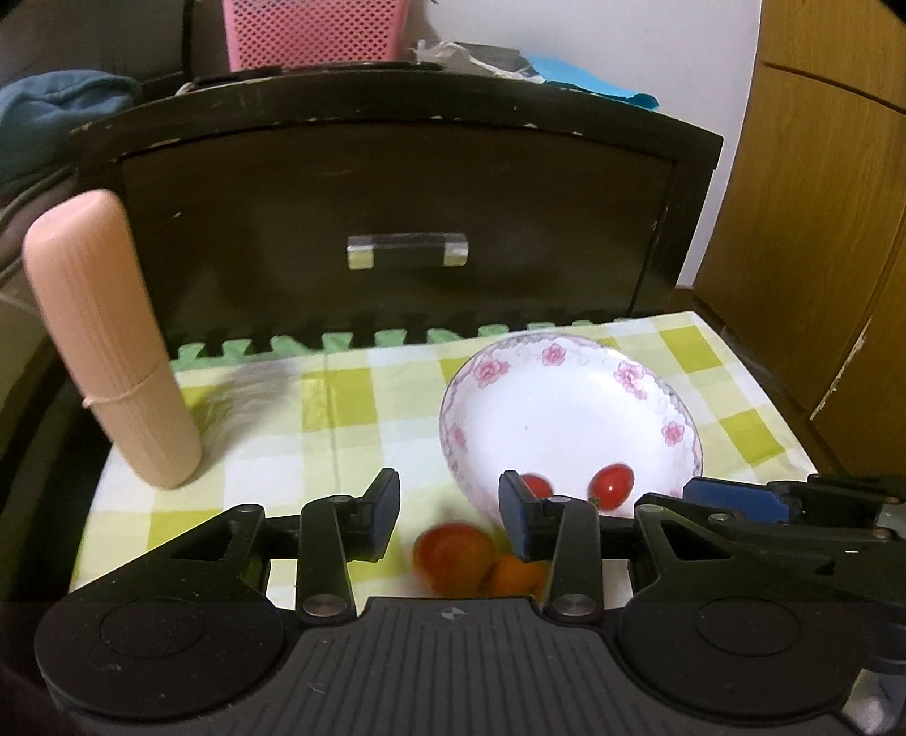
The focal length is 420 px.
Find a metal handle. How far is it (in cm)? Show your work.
Location: (407, 248)
Endpoints: (346, 253), (468, 248)
Apparent span = √((468 - 346)² + (253 - 248)²) = 122 px
Real span ≈ 9.1 cm
Distance = focal length · real span / apparent span = 420 · 9.1 / 122 = 31.3 cm
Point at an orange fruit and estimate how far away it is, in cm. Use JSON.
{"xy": [517, 574], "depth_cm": 20.4}
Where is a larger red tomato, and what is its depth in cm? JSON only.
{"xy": [453, 558], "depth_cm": 20.0}
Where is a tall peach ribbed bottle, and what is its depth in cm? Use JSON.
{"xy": [107, 339], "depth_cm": 15.2}
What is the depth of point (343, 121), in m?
0.24
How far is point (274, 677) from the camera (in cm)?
4.3
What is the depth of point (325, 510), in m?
0.10
